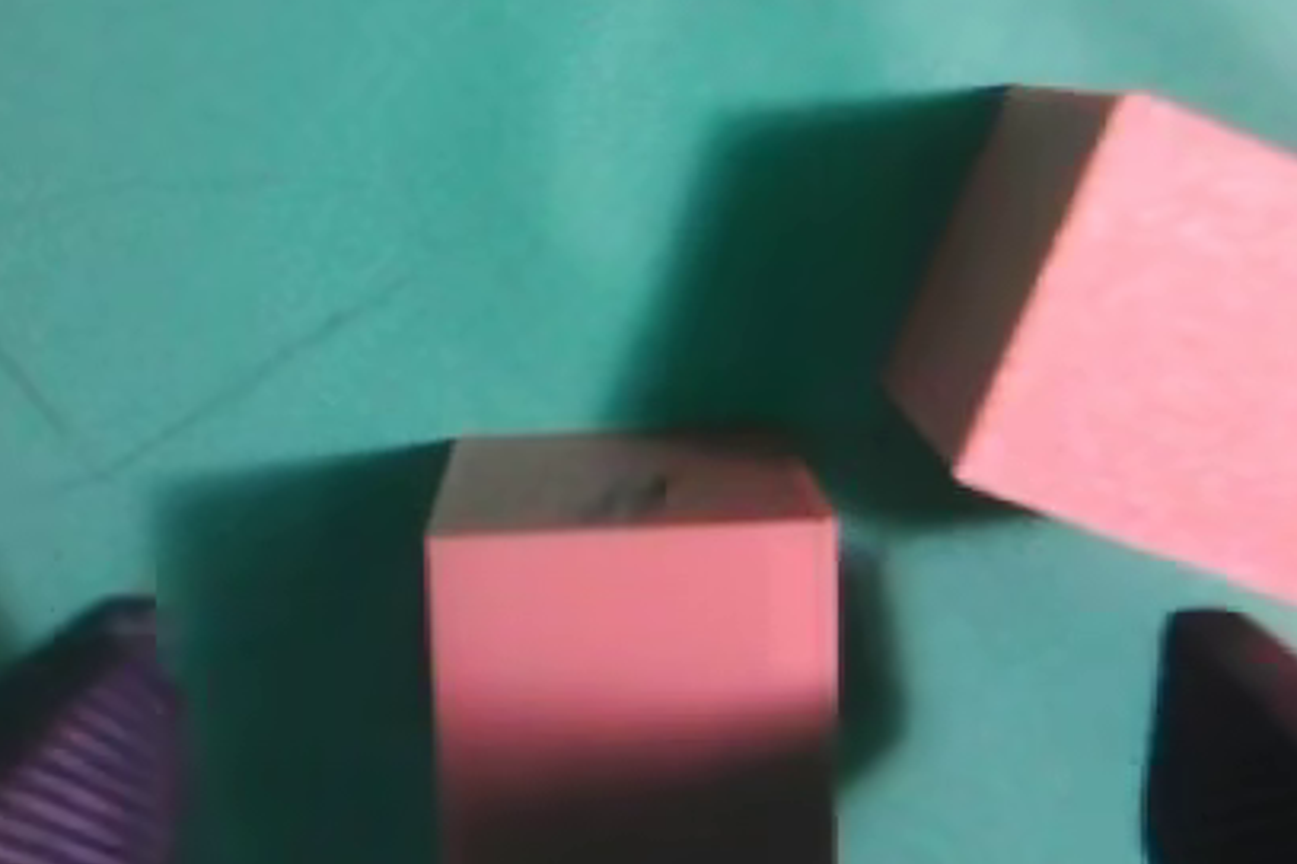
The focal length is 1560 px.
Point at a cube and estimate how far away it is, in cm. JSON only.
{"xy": [1180, 339], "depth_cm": 11.5}
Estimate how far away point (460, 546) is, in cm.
11.1
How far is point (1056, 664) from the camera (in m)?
0.15
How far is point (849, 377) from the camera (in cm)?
14.4
